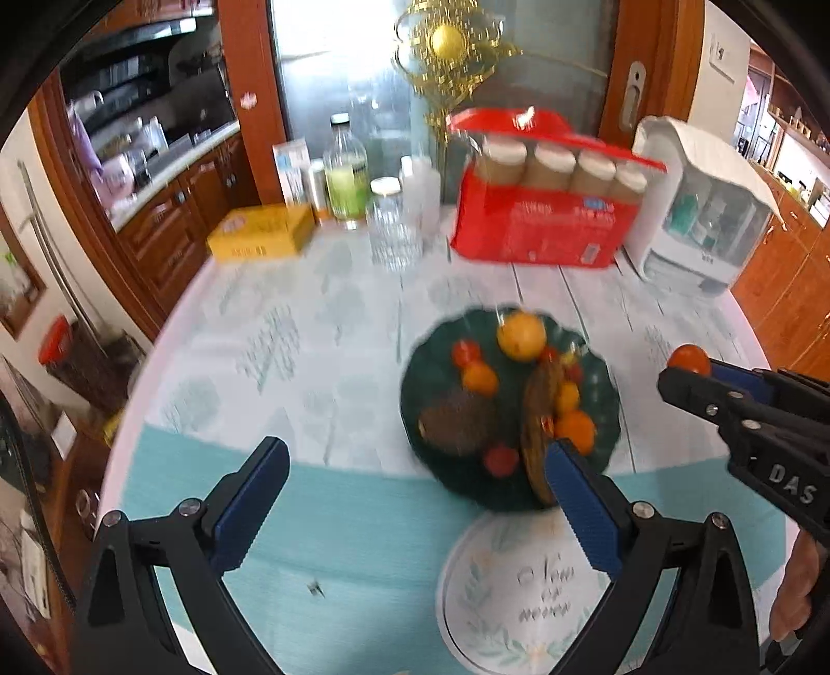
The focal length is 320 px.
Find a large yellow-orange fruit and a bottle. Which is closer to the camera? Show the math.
Large yellow-orange fruit: at (522, 335), depth ~ 32.6 cm
Bottle: at (345, 177), depth ~ 44.7 cm
Depths: 32.6 < 44.7
Closer to the camera: large yellow-orange fruit
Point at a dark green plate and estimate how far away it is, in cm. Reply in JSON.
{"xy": [433, 382], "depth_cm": 33.4}
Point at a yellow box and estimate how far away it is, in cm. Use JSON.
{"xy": [260, 234], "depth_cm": 45.4}
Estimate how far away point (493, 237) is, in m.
0.42
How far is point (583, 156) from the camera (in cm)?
31.5
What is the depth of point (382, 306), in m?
0.42
